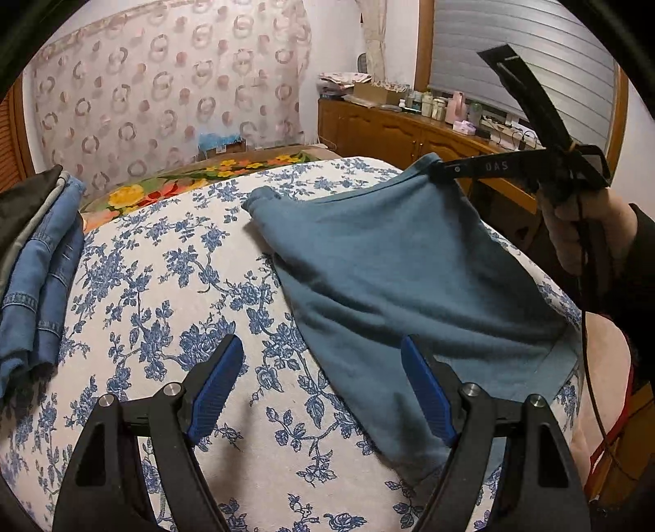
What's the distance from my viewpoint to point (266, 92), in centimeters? Close to 155.0 centimeters.
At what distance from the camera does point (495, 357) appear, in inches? 5.8 inches.
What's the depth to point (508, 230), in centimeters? It's 111.2 centimeters away.
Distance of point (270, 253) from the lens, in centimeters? It's 22.9 centimeters away.
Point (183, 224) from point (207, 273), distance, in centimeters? It's about 10.0 centimeters.
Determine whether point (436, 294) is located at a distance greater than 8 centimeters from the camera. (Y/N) Y
